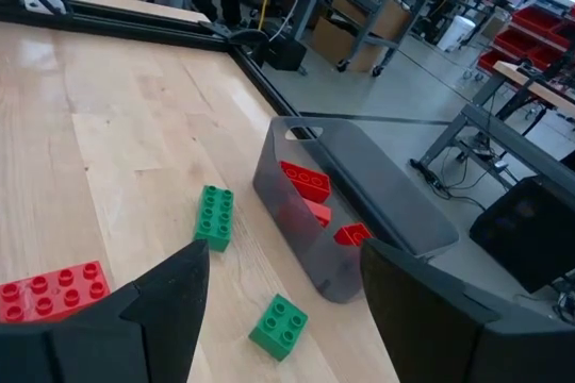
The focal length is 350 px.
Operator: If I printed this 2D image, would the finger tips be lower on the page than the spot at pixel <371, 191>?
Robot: Yes.
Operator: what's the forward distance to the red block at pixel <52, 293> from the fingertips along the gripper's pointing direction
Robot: 9.2 centimetres.
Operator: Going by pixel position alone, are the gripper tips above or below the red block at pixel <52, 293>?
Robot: Above.
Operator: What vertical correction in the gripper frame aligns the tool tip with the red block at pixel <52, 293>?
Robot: Down by 8.5 centimetres.
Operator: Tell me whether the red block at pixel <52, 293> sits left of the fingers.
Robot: Yes.
